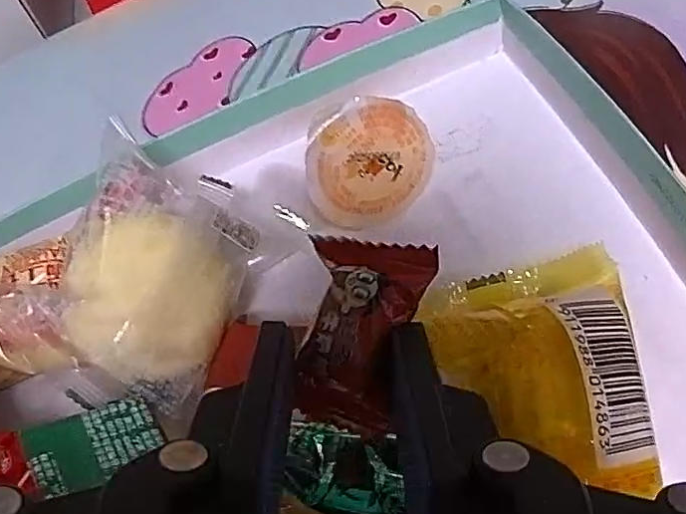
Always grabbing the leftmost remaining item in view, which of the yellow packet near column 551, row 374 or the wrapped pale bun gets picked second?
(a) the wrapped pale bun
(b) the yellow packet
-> (b)
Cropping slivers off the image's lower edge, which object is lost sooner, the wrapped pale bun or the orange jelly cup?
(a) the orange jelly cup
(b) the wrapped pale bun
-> (b)
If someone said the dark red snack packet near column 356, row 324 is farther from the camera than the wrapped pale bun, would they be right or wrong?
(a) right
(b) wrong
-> (b)
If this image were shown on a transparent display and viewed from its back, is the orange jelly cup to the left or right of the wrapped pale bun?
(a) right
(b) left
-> (b)
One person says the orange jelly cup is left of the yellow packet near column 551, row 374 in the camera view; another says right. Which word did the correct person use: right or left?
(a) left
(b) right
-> (a)
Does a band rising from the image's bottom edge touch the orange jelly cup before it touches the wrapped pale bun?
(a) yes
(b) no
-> (b)
